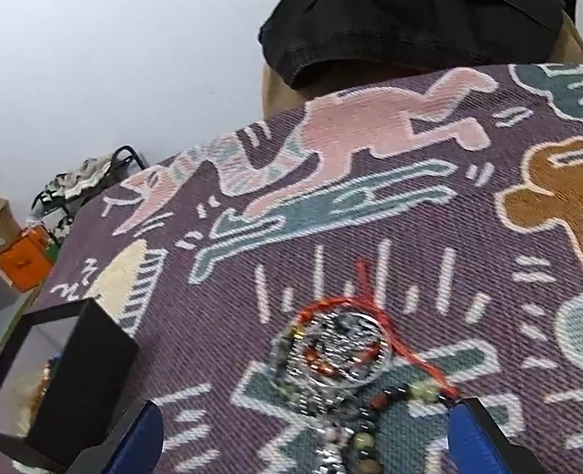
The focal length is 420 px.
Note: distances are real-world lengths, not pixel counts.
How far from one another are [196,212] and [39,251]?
7.378 ft

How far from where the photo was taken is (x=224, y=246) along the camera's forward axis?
36.1cm

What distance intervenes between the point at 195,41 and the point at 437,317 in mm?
1648

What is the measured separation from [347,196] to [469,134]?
0.131 meters

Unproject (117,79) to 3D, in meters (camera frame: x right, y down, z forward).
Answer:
(-0.762, -0.714, 1.652)

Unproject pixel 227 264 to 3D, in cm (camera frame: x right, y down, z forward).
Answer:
(-5.2, 2.2, 33.9)

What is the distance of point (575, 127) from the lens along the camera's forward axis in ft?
0.992

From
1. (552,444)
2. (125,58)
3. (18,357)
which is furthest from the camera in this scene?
(125,58)

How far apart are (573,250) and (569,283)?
0.088 ft

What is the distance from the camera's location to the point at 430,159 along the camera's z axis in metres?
0.344

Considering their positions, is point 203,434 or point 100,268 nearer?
point 203,434

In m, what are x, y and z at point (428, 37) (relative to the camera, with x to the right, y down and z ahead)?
(0.194, -0.297, 0.540)

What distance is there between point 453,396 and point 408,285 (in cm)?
8.2

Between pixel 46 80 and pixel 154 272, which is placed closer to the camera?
pixel 154 272

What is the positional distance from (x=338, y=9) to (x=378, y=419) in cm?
56.7

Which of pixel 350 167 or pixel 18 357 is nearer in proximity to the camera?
pixel 18 357

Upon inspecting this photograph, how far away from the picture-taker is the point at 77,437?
0.223 m

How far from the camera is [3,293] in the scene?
92.91 inches

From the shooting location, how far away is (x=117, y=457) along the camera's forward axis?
0.077 metres

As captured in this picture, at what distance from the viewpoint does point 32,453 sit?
20.6 cm

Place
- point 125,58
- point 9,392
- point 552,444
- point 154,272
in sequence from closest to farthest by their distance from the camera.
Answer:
point 552,444, point 9,392, point 154,272, point 125,58

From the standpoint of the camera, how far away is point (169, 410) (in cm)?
24.4

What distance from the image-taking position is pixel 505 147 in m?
0.318
